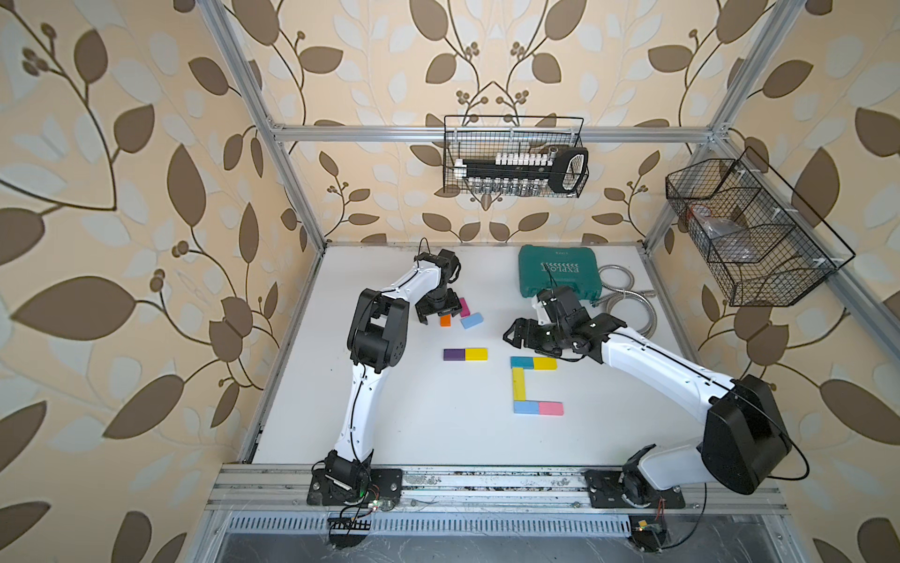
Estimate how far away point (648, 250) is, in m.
1.243
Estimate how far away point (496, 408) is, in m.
0.864
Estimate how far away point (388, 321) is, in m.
0.612
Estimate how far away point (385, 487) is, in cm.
74.3
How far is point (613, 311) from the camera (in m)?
1.034
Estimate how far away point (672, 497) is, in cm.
73.0
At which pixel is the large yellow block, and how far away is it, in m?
(477, 353), 0.950 m
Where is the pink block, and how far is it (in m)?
(546, 408), 0.852 m
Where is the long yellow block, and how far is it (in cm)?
(519, 373), 91.9 cm
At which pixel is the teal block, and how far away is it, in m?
(515, 362), 0.942 m
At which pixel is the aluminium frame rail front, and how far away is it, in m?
(239, 487), 0.766 m
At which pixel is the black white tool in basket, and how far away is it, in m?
(565, 169), 0.854 m
